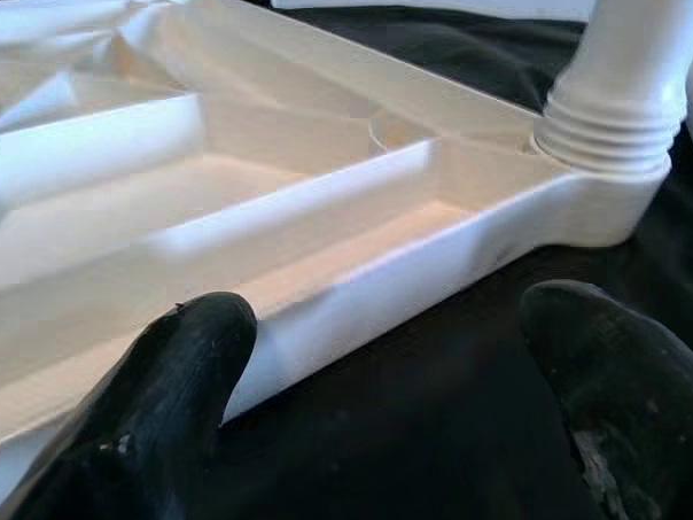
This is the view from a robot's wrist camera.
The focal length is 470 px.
> How far into the scene is pixel (590,373), counting from the camera? Roughly is fine. Answer in a sentence.
It's roughly 3 in from the lens.
> How far off is pixel (194,433) from whoever took this picture? Roughly is fine. Tell me briefly.
Maybe 3 in.
> How far into the scene is pixel (300,414), counting from the camera? Roughly is fine. Tell me briefly.
Maybe 5 in.
> Find the distance between pixel (443,320) and the camera. Roughly is fine. Tell me briefly.
Roughly 6 in from the viewpoint.
> Find the depth of pixel (326,362). Roughly is fine. Answer in a sentence.
Pixel (326,362) sits about 6 in away.
> For this image, is pixel (164,464) less than 6 in away from the camera? (yes/no)
Yes.
> Straight-line distance, pixel (326,362) to pixel (443,320)? Roughly is fine. Tell me briefly.
2 in
